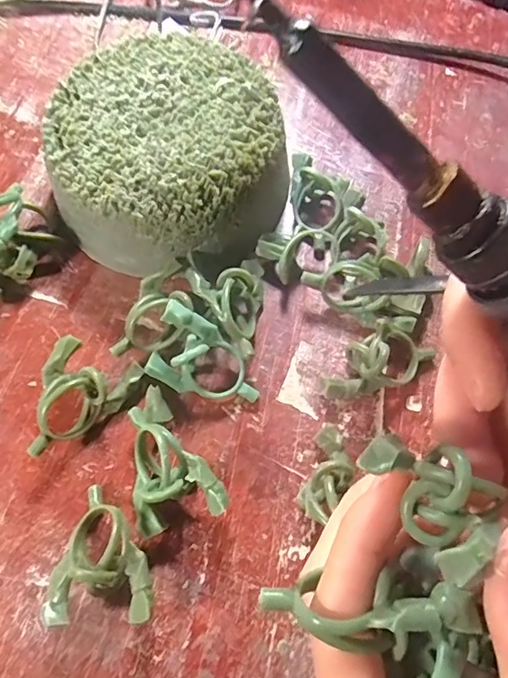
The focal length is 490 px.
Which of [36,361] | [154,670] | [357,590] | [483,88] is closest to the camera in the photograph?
[357,590]

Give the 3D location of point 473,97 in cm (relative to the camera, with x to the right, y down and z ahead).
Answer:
(12.2, -13.4, 27.4)

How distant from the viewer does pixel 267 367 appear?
0.700 ft

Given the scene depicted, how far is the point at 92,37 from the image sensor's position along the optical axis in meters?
0.284

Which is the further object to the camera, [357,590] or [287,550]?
[287,550]

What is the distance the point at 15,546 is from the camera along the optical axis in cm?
18.5

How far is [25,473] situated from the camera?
7.68 inches

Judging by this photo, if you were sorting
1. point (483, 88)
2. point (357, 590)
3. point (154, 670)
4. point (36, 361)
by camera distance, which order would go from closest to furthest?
point (357, 590) < point (154, 670) < point (36, 361) < point (483, 88)

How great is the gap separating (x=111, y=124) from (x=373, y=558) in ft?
0.618

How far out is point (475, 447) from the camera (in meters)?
0.126

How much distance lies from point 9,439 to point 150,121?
143 millimetres

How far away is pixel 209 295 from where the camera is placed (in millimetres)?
206

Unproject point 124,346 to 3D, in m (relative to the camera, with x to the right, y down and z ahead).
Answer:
(-0.052, 0.003, 0.199)

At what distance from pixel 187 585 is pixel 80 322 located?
0.117 metres

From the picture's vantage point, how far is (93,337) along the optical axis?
8.54 inches

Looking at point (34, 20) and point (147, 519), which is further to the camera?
point (34, 20)

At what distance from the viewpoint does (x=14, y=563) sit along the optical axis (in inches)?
7.22

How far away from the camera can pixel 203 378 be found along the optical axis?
8.29 inches

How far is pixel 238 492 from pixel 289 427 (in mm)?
33

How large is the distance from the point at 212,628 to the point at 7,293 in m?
0.164

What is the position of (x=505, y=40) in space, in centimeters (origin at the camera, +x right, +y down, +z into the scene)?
(14.7, -17.5, 28.9)

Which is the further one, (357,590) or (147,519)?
(147,519)

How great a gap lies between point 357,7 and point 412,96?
0.250ft
